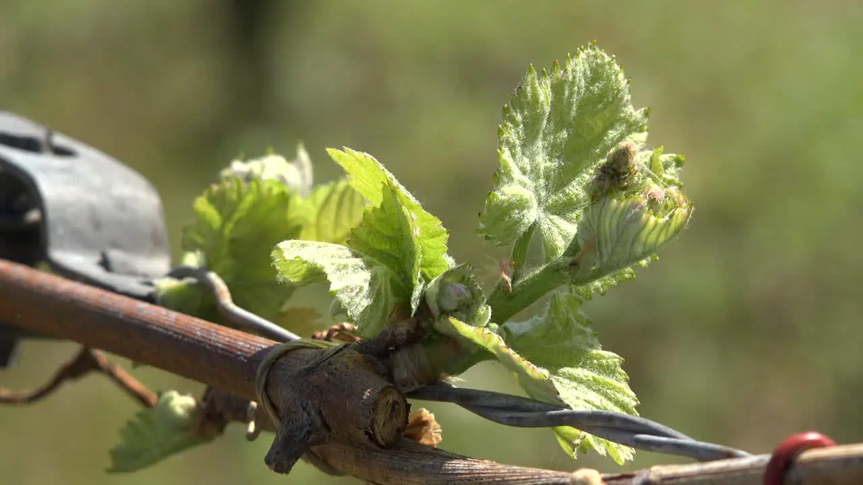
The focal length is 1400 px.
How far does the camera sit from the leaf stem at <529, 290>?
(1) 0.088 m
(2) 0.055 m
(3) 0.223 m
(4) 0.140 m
(3)
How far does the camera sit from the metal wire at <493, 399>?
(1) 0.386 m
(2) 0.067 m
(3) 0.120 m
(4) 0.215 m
(4)
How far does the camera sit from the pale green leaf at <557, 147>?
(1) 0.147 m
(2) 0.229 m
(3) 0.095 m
(2)
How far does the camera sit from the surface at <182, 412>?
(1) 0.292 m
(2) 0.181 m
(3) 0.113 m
(1)
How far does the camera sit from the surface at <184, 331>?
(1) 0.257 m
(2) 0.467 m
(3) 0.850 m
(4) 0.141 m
(1)
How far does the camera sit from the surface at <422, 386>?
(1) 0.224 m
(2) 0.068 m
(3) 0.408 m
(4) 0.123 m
(1)
